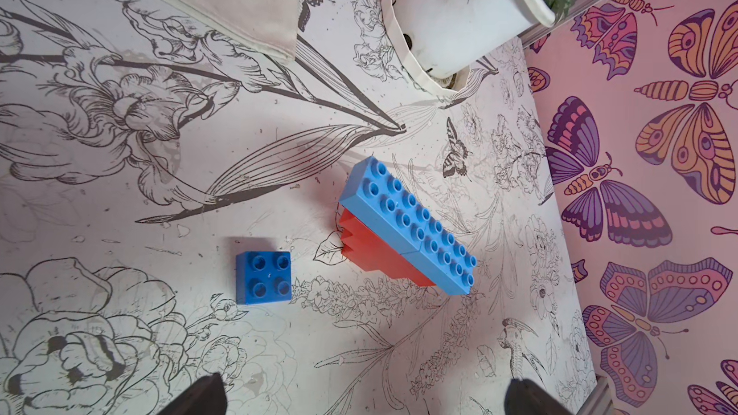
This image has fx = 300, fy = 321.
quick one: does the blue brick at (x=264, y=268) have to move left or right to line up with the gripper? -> Right.
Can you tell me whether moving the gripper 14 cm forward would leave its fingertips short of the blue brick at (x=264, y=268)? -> No.
